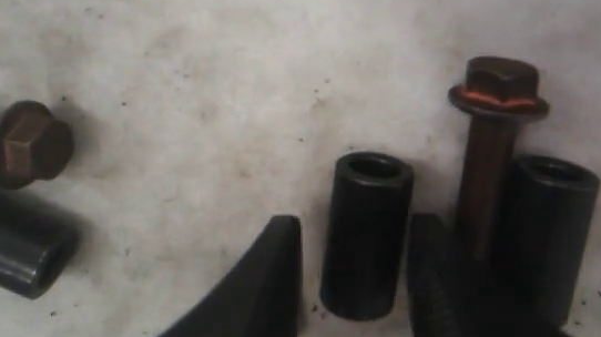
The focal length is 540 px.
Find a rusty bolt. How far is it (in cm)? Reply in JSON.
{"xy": [490, 152], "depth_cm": 11.4}
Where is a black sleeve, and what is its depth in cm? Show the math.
Position in the image: (366, 195)
Edges: (354, 319), (377, 153)
Size in the image = sqrt((377 - 354)^2 + (319 - 153)^2) = 168 px
Physical size ≈ 3.7 cm
Depth = focal length * physical size / size in the image = 540 * 3.7 / 168 = 11.9 cm
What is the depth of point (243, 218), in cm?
13.5
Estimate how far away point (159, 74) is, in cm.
12.8
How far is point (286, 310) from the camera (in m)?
0.10
